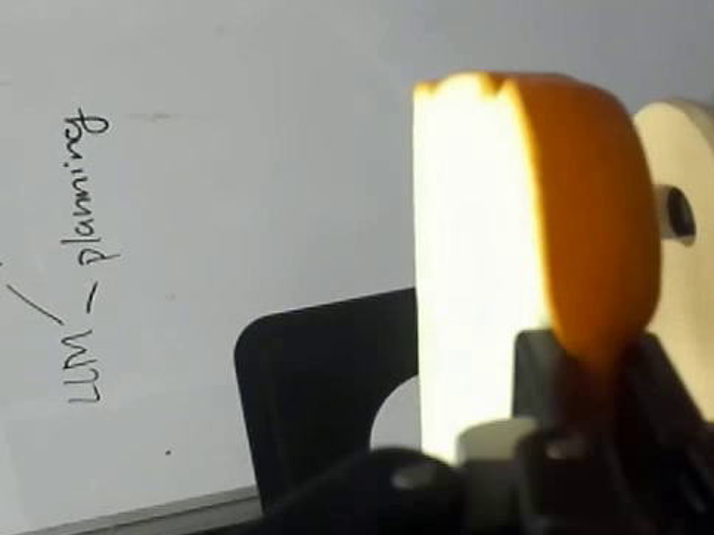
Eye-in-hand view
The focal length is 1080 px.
Q1. how far away is pixel x=214, y=243 from the camera in this shot
Use cm.
A1. 108.4

Q2. Can you tell me which is farther away, pixel x=11, y=416 or the bread located at x=605, y=195?
A2. pixel x=11, y=416

Q3. Pixel x=185, y=130: how much farther than pixel x=430, y=148 (cm)?
A3. 77.1

Q4. Which is nearest the camera out of pixel x=385, y=195 and pixel x=154, y=5?
A4. pixel x=154, y=5

Q5. depth from camera for pixel x=450, y=210
Use cm.
A5. 21.8

Q6. Could you work out the distance between pixel x=450, y=210 and the bread located at x=605, y=195 (cm)?
A6. 5.4

